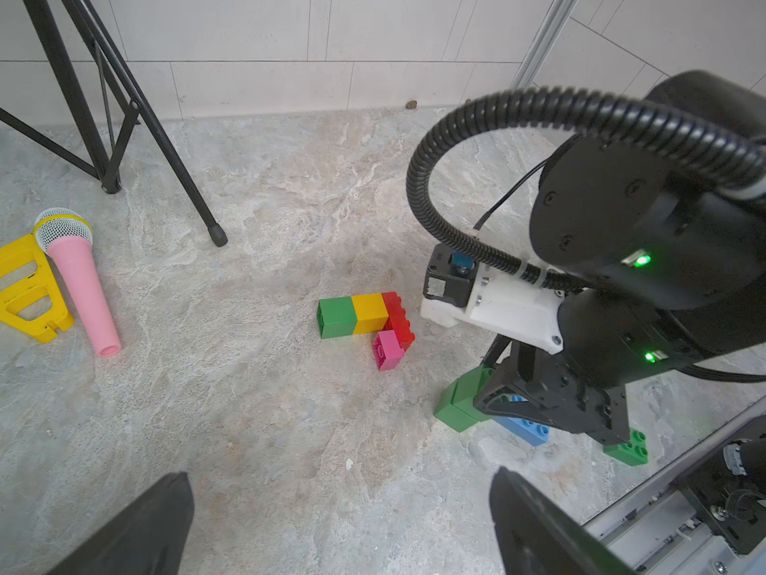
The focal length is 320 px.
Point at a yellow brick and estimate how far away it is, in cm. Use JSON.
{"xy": [369, 303], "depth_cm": 36.7}
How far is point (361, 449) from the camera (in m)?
0.31
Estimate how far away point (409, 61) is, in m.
0.66
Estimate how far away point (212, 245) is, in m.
0.41
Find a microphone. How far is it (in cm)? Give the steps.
Location: (61, 228)
Opposite edges: (49, 208), (120, 342)
Size in the image = √((120 - 49)² + (342 - 208)²) = 152 px
True size ≈ 16.0 cm
Depth = focal length × true size / size in the image = 320 × 16.0 / 152 = 33.7 cm
